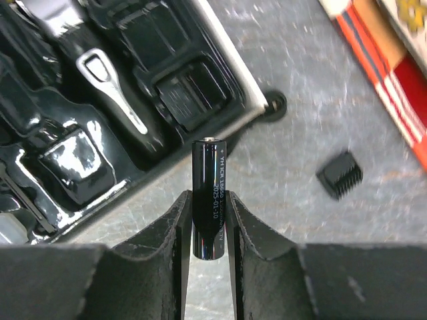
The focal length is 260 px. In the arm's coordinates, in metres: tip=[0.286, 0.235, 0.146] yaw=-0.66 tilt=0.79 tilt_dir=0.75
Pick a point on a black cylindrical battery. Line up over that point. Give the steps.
Black cylindrical battery: at (208, 168)
Where the gripper would land: (208, 196)
Error right in the picture ≈ -0.002 m
Error up in the picture ≈ 0.019 m
Picture right, in the arm's axes = (cos(yaw), sin(yaw)) = (cos(-0.66), sin(-0.66)) = (0.790, -0.613)
Picture up, in the arm's axes = (-sin(yaw), cos(yaw)) = (0.613, 0.790)
Move = error right · picture right + error up · picture up = -0.002 · (0.790, -0.613) + 0.019 · (0.613, 0.790) = (0.010, 0.016) m
Target = tip + move = (0.286, 0.235) + (0.010, 0.016) = (0.296, 0.251) m
Length of the move = √(0.010² + 0.016²) = 0.019 m
Lined up before moving (within 0.02 m)? 0.019 < 0.02, so yes
